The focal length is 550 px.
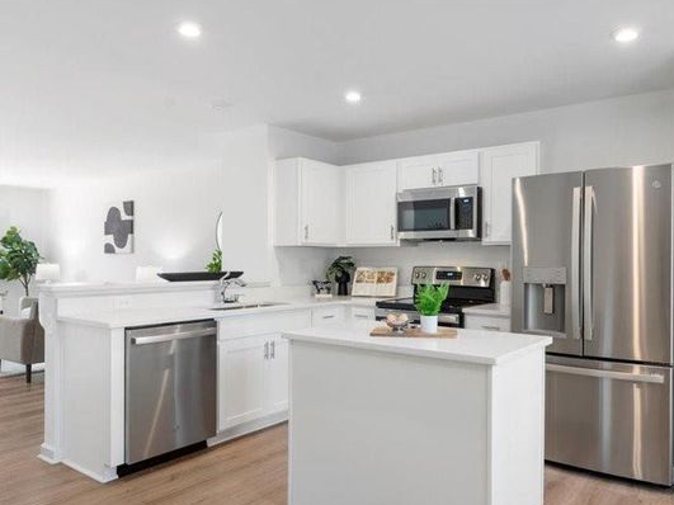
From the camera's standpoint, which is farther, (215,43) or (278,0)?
(215,43)

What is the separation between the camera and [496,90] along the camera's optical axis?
374 centimetres

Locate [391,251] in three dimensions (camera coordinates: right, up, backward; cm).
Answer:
(51, 0, -506)

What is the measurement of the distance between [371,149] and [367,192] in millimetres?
633

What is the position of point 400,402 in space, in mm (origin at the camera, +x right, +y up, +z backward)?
(258, -603, -2187)

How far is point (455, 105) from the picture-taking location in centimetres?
414

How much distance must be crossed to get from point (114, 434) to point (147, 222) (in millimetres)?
5000

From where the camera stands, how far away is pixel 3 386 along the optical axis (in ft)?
17.7

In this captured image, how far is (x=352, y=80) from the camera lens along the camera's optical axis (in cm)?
362

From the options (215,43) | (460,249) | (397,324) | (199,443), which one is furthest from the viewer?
(460,249)

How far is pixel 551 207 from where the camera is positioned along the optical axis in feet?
10.6

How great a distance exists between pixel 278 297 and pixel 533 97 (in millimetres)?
2611

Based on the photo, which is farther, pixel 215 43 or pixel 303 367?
pixel 215 43

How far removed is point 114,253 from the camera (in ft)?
26.8

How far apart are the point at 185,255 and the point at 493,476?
232 inches

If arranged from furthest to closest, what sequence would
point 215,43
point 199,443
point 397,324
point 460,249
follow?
1. point 460,249
2. point 199,443
3. point 215,43
4. point 397,324

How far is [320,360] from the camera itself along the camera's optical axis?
2.47 metres

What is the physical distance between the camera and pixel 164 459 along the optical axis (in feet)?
11.2

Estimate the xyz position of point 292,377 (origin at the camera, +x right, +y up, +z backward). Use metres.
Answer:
(-0.20, -0.59, -2.59)

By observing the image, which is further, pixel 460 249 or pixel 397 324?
pixel 460 249

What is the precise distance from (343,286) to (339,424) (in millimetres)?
2877

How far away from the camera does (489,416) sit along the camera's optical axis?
6.38 ft

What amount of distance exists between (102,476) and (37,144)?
4.00 meters
